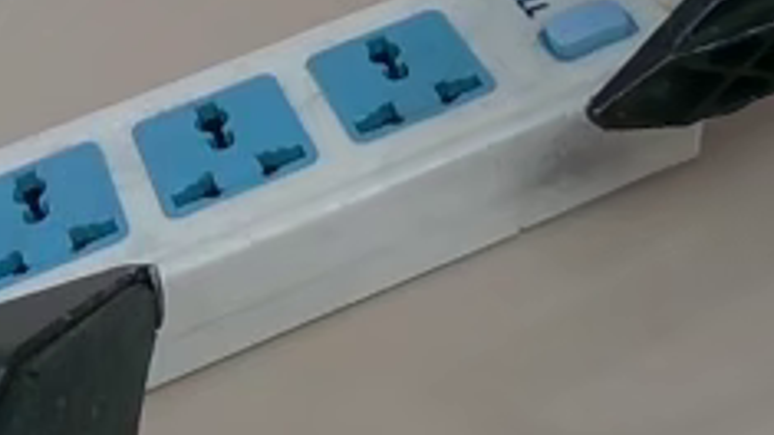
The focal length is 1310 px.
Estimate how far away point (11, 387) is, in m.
0.074
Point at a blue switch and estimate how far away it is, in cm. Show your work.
Position in the image: (584, 24)
Endpoints: (545, 45), (627, 10)
Size in the image = √((627 - 545)² + (45 - 10)²) = 89 px
Actual size ≈ 2.0 cm
Depth = focal length · actual size / size in the image = 1310 · 2.0 / 89 = 29.4 cm
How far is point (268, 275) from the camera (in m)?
0.277
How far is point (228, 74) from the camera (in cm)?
30.3
